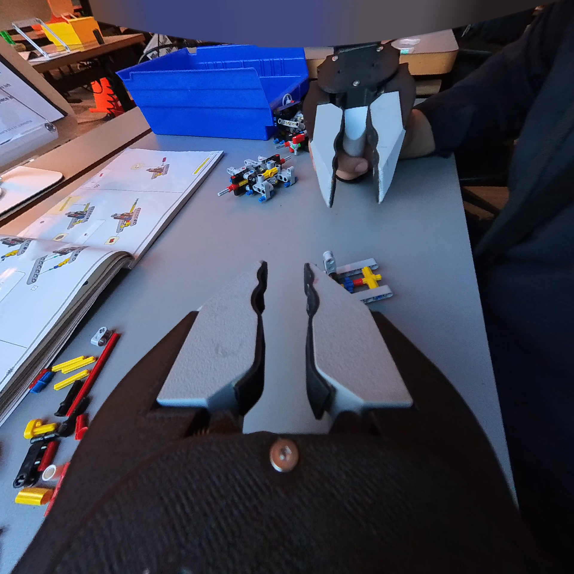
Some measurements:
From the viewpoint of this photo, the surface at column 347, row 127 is 0.24 m away.
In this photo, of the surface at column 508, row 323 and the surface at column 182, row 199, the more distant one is the surface at column 182, row 199.
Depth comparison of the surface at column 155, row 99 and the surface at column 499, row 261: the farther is the surface at column 155, row 99.
